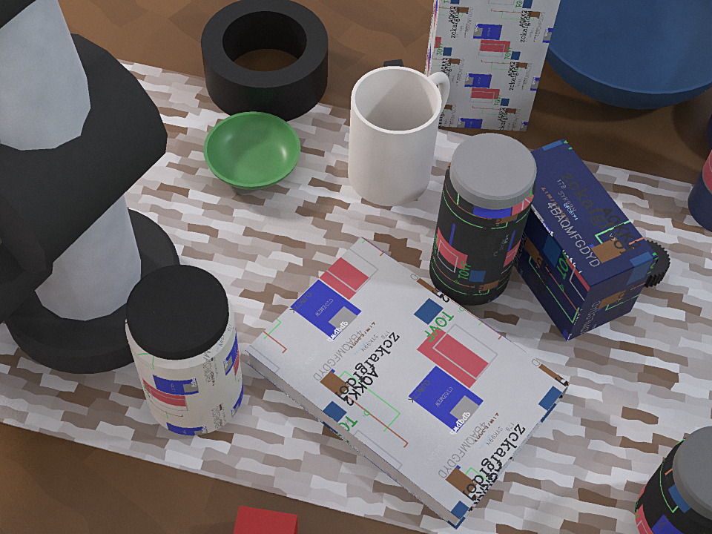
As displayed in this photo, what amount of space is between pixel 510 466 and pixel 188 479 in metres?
0.237

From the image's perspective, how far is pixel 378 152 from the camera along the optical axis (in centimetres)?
82.4

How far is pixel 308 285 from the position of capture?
0.834 m

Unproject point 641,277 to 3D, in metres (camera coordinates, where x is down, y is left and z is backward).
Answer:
(0.008, -0.218, -0.780)

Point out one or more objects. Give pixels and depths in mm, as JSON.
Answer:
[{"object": "jar", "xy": [185, 348], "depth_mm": 651}]

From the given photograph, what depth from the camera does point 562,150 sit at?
81.5cm

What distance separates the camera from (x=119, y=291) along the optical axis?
2.501 ft

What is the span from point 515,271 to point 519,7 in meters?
0.214

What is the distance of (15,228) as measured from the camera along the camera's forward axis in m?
0.625

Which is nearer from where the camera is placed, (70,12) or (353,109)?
(353,109)

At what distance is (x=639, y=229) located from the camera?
877mm

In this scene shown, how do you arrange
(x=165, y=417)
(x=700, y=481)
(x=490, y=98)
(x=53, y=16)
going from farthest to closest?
(x=490, y=98) > (x=165, y=417) > (x=700, y=481) > (x=53, y=16)

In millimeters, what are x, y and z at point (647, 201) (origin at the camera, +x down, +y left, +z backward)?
(-58, -255, -894)

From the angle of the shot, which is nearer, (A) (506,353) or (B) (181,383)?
(B) (181,383)

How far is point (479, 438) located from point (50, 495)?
312mm

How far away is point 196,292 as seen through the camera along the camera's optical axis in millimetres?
673

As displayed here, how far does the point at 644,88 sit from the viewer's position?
96.4 cm

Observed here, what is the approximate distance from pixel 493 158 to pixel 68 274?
311 mm
